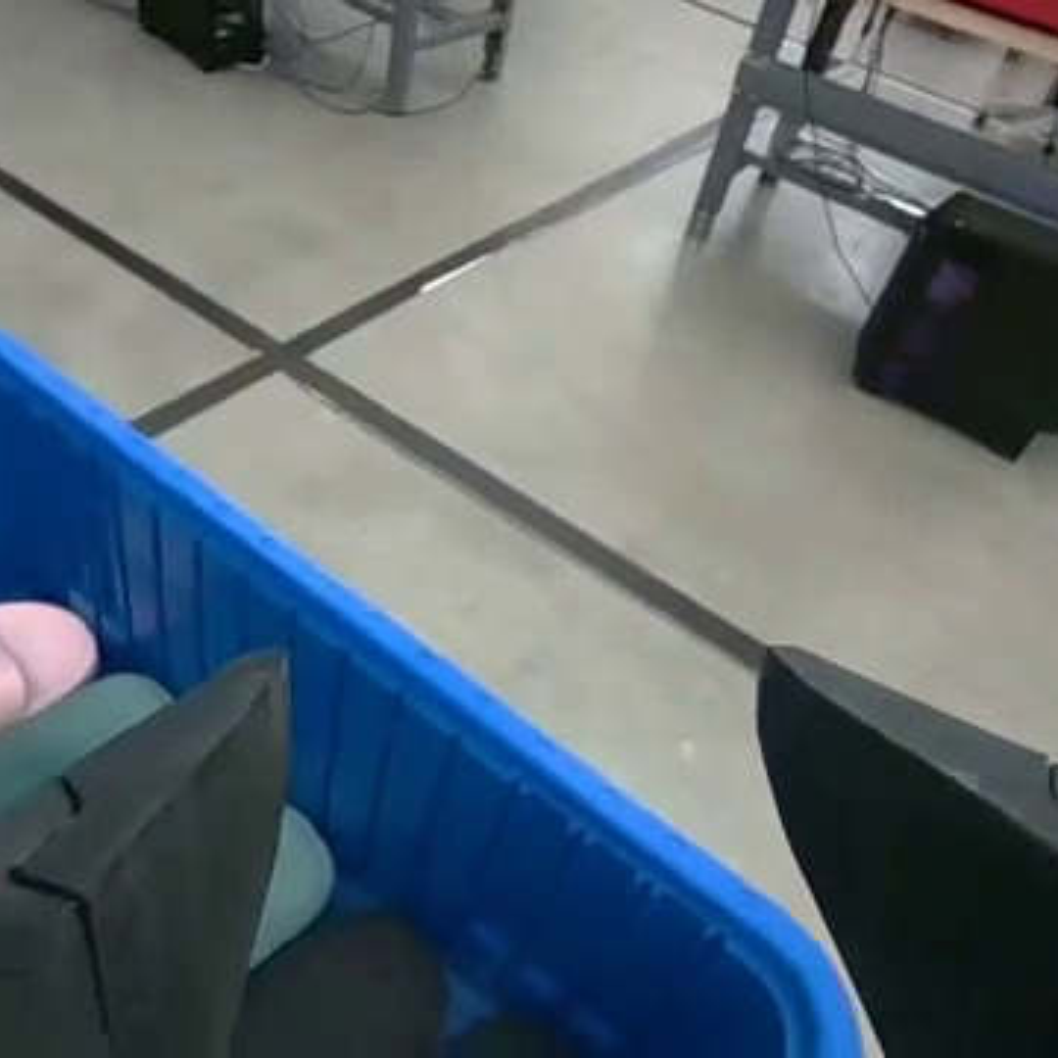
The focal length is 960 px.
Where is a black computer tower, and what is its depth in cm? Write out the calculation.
Location: (1006, 304)
Edges: (948, 426), (1045, 224)
Span in the image = √((1045 − 948)² + (426 − 224)²) = 224 px
True span ≈ 52.0 cm
Depth = focal length × true span / span in the image = 960 × 52.0 / 224 = 222.9 cm
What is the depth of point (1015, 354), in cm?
230.3
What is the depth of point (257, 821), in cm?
9.2
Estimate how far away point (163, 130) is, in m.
3.071
